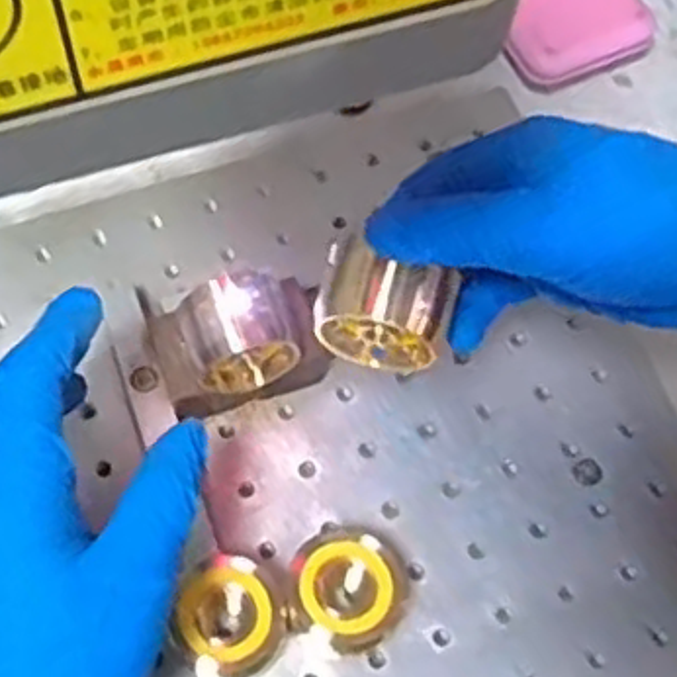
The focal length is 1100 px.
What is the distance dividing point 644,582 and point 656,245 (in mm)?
158

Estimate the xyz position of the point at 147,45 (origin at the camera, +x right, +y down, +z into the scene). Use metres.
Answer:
(-0.024, -0.036, 0.133)

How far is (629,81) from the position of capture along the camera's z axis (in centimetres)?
52.0

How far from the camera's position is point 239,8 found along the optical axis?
0.133m

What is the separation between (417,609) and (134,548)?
12.8 cm

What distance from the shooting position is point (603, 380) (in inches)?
17.82

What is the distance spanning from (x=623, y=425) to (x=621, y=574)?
0.059m

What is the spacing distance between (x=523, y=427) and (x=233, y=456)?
0.115 metres

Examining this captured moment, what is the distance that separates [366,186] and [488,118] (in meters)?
0.069

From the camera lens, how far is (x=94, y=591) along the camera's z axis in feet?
1.027

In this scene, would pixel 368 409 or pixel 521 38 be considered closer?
pixel 368 409

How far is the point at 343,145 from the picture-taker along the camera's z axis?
1.595 ft

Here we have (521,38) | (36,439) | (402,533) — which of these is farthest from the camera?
(521,38)

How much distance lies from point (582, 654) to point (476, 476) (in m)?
0.074

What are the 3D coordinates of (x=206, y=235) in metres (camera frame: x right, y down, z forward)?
(-0.057, -0.044, 0.467)

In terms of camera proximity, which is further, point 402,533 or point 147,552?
point 402,533

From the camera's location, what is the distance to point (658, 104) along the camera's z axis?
0.514m

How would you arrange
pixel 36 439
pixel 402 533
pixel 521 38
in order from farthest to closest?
pixel 521 38 > pixel 402 533 > pixel 36 439

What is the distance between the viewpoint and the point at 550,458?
43.7 centimetres

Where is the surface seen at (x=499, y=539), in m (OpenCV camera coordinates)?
(0.060, 0.076, 0.422)

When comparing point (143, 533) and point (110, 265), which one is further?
point (110, 265)

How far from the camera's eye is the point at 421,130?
1.629 ft

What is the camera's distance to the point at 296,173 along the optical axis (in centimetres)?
47.7
